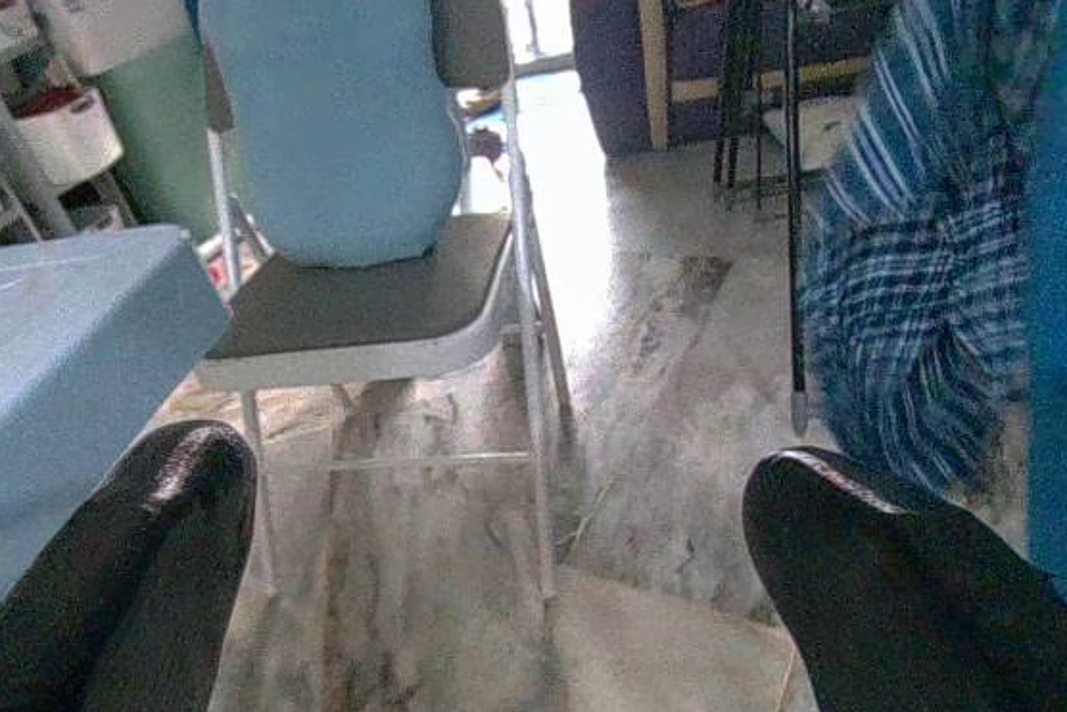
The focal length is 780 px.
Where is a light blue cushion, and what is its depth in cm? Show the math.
Pixel: (323, 48)
Edge pixels: (238, 124), (444, 88)
Span in pixels = sqrt((444 - 238)^2 + (124 - 88)^2) = 209 px
Actual span: about 25.5 cm
Depth = focal length * actual span / span in pixels = 780 * 25.5 / 209 = 95.2 cm
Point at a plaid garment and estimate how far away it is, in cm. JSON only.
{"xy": [910, 292], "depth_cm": 38.4}
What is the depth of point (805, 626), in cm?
9.0
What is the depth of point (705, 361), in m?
1.328
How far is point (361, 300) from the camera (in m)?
0.905
